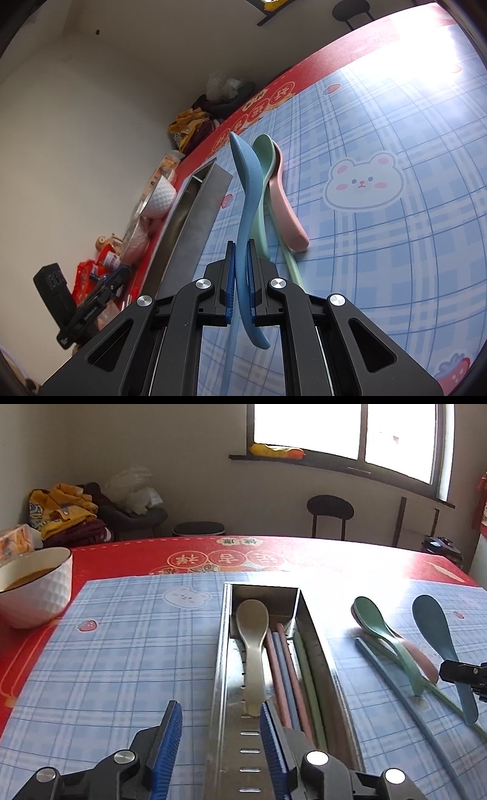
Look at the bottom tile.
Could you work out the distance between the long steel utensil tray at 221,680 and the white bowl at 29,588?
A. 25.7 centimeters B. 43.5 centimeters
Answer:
A
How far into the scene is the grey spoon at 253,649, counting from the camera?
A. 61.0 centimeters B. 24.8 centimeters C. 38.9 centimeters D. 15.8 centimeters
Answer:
B
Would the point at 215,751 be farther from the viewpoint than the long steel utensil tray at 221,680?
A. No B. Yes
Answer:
A
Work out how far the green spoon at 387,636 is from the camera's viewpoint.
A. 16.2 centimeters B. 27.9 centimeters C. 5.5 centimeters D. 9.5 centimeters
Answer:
B
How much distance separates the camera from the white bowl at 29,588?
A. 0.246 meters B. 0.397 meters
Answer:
A
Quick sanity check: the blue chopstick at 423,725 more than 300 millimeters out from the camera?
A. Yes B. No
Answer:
B
